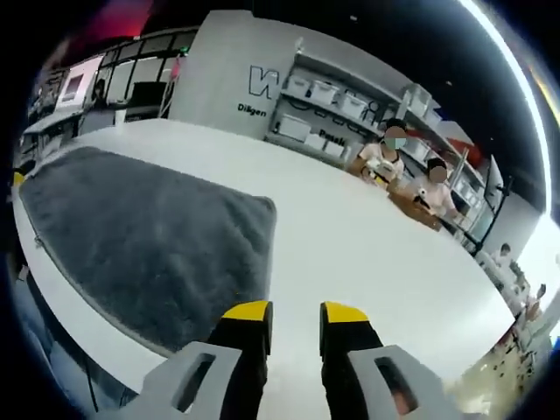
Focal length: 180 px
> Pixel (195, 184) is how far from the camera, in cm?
33.8
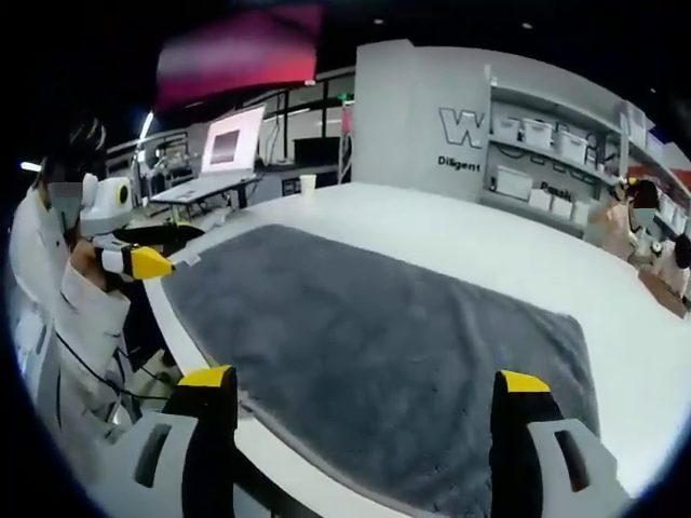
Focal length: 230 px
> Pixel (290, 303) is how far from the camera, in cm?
29.5
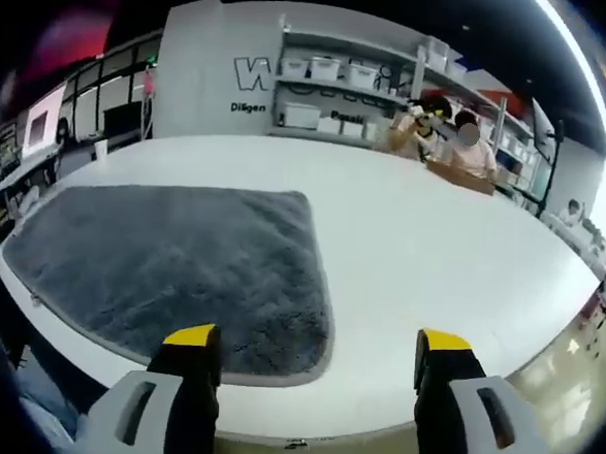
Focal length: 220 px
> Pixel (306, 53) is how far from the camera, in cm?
208.2
